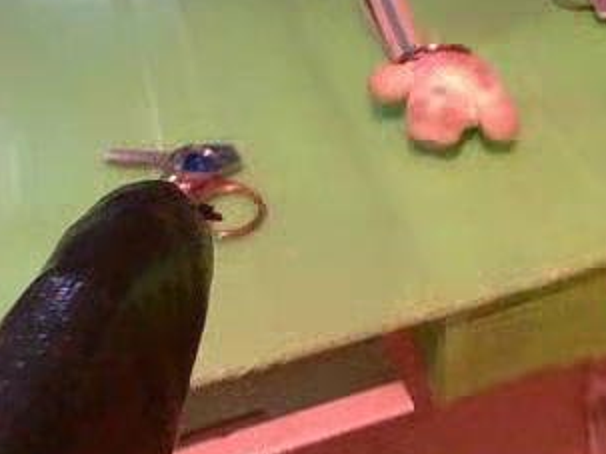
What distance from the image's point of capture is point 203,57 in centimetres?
32.2

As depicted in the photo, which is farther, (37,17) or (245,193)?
(37,17)

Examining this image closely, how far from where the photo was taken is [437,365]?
0.811 feet

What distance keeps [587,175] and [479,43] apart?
8.5 centimetres

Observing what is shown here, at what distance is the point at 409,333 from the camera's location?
9.37 inches

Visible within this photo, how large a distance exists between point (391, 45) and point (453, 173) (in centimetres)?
7.7

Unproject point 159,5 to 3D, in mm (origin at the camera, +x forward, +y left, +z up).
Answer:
(358, 62, 97)

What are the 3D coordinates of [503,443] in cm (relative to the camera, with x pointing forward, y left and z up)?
(40.9, -10.2, -10.9)

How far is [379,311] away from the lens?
22.7 cm

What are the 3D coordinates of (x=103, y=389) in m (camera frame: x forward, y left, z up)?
(0.071, 0.016, -0.013)

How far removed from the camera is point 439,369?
0.813ft

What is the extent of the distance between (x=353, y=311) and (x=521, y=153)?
0.269ft

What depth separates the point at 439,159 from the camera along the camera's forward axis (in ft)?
0.864

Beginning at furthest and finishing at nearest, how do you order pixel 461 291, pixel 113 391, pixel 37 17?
pixel 37 17 > pixel 461 291 > pixel 113 391

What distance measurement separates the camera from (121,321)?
0.075m

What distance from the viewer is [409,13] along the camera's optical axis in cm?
32.5

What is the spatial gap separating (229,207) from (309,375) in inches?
2.31

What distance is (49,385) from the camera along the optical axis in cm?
6.6

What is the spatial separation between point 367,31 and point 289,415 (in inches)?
6.19

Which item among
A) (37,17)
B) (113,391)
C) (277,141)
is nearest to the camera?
(113,391)

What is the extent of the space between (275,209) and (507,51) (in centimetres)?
11.8

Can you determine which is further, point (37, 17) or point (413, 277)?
point (37, 17)

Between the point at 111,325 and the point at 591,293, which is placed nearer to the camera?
the point at 111,325
